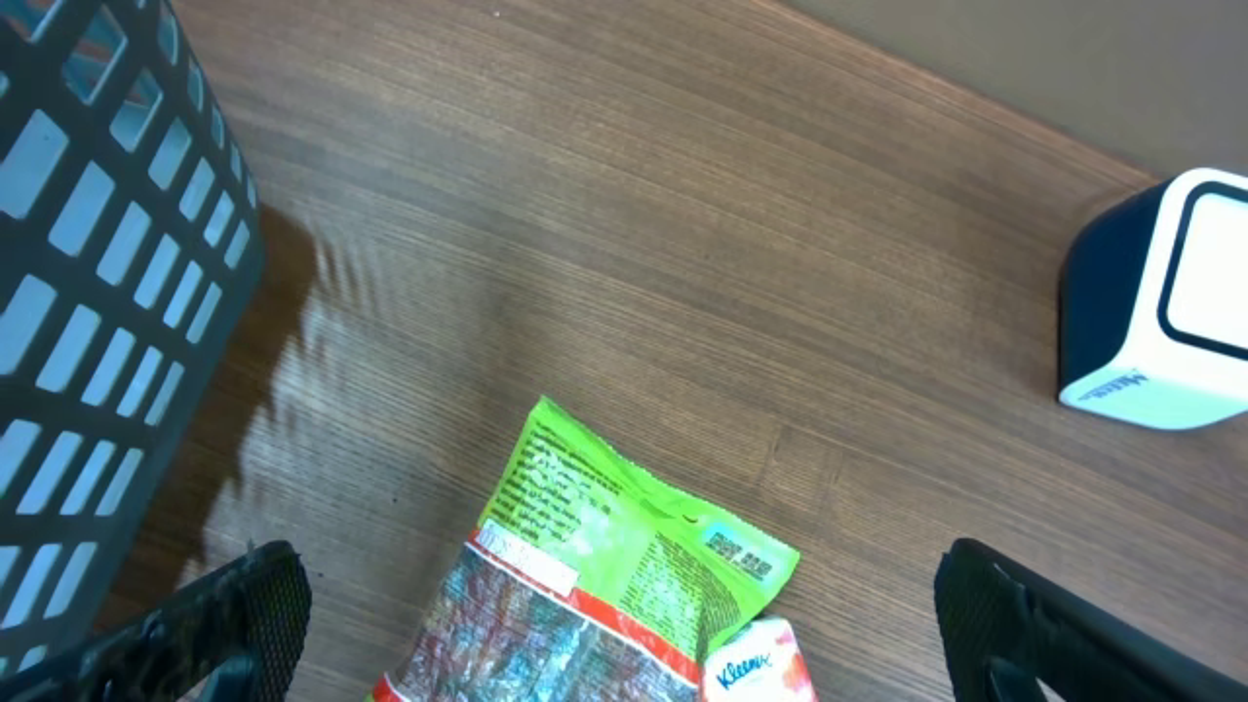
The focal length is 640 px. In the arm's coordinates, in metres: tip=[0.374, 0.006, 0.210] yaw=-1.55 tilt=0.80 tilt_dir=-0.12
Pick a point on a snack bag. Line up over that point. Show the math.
Snack bag: at (613, 576)
Going straight down, the gripper lands at: (557, 572)
Error right in the picture ≈ 0.024 m
Error up in the picture ≈ -0.001 m
Picture right, in the arm's axes = (cos(yaw), sin(yaw)) = (cos(-1.55), sin(-1.55)) = (0.021, -1.000)
Picture up, in the arm's axes = (-sin(yaw), cos(yaw)) = (1.000, 0.021)
Move = error right × picture right + error up × picture up = 0.024 × (0.021, -1.000) + (-0.001) × (1.000, 0.021) = (0.000, -0.024) m
Goal = tip + move = (0.374, 0.006) + (0.000, -0.024) = (0.374, -0.018) m
Distance to move = √(0.000² + (-0.024)²) = 0.024 m
Already lined up (within 0.02 m)? 0.024 ≥ 0.02, so no
